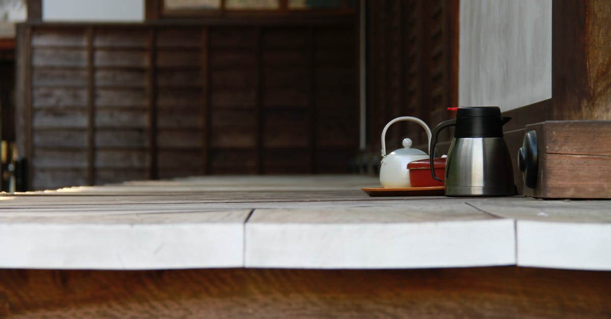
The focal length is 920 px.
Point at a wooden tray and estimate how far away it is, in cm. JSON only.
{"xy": [405, 191], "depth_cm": 233.4}
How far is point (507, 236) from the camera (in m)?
1.59
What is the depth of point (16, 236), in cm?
162.3
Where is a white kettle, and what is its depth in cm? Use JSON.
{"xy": [400, 157], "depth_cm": 253.5}
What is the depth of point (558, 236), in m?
1.58
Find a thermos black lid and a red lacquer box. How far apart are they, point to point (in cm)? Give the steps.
Thermos black lid: pixel (479, 122), depth ≈ 223.1 cm
Red lacquer box: pixel (425, 172), depth ≈ 249.1 cm
Difference in the image plane ≈ 15.9 cm
Depth difference = 249.1 - 223.1 = 26.0 cm
Straight-line distance = √(difference in the image plane² + depth difference²) = √(15.9² + 26.0²) = 30.5 cm
